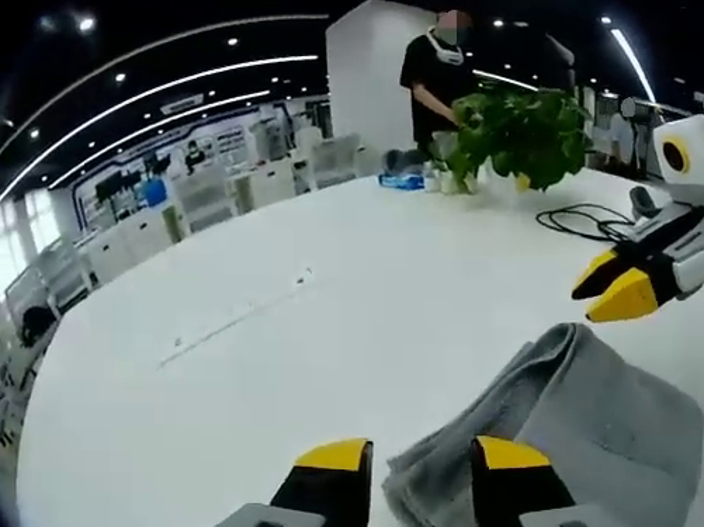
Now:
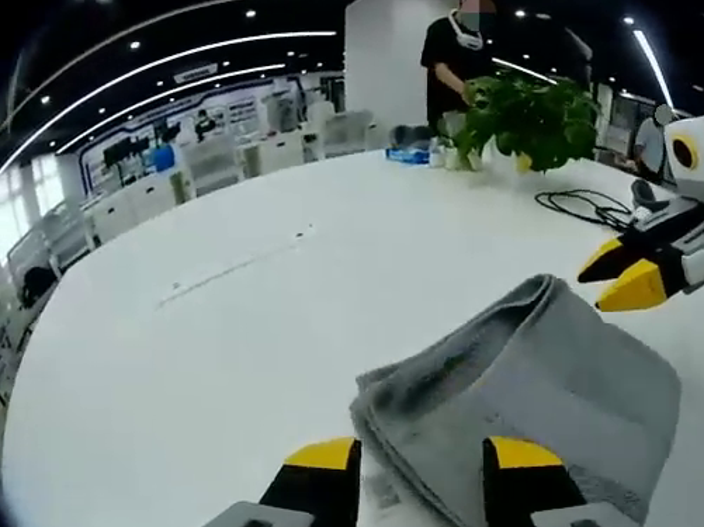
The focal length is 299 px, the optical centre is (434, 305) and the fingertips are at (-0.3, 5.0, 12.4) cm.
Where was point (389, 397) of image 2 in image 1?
[426, 477]
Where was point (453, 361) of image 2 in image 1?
[483, 429]
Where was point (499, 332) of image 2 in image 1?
[527, 392]
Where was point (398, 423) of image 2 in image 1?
[436, 502]
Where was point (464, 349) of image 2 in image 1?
[493, 414]
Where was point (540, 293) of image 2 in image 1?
[565, 344]
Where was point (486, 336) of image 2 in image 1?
[515, 398]
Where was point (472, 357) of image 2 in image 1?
[502, 422]
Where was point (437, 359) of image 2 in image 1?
[468, 429]
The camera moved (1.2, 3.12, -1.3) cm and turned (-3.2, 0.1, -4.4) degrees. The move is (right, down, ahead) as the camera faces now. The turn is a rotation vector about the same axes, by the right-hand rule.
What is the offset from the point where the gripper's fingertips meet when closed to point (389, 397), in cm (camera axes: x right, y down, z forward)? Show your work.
Same point in image 1: (426, 477)
Lens distortion: too large to triangulate
Estimated depth: about 16.3 cm
Right of the camera: about -2.5 cm
Down from the camera: about 5.2 cm
From the fingertips = (right, down, depth) - fingertips = (-2.5, 5.2, 16.3) - (-0.3, 5.0, 12.4) = (-2.2, 0.2, 3.9) cm
Is that point where the fingertips would close? no
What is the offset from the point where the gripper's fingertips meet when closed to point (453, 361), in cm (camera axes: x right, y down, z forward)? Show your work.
Same point in image 1: (483, 429)
Lens distortion: too large to triangulate
Estimated depth: about 18.5 cm
Right of the camera = (x - centre x) * depth / focal length = (453 - 434) * 18.5 / 299 = 1.2 cm
Down from the camera = (y - centre y) * depth / focal length = (361 - 305) * 18.5 / 299 = 3.5 cm
From the fingertips = (right, down, depth) - fingertips = (1.2, 3.5, 18.5) - (-0.3, 5.0, 12.4) = (1.5, -1.5, 6.1) cm
Is that point where the fingertips would close? no
